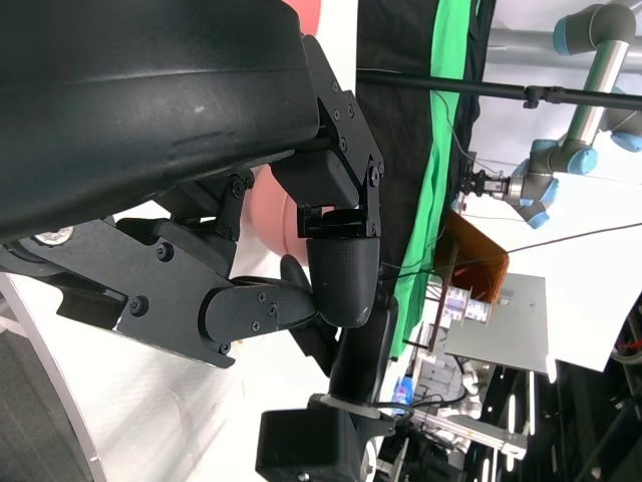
- Which is nearer in depth, pixel (78, 333) or pixel (542, 261)?
A. pixel (78, 333)
B. pixel (542, 261)
- A.
- Can you tell how far pixel (614, 373) is from the camera?
A. 1.97 m
B. 4.16 m
- B.
- Could you work out the distance between pixel (497, 404) and pixel (614, 373)?
A. 0.27 m
B. 0.47 m
C. 1.47 m
D. 0.83 m
- C.
- What's the range from the camera to pixel (3, 345)?
A. 0.64 m
B. 1.89 m
C. 1.32 m
D. 0.91 m
- D.
- Q: distance between pixel (542, 261) and pixel (579, 197)?
A. 0.61 m
B. 0.37 m
- B.
- Which is at less depth: pixel (573, 85) or pixel (579, 197)?
A. pixel (573, 85)
B. pixel (579, 197)
- A.
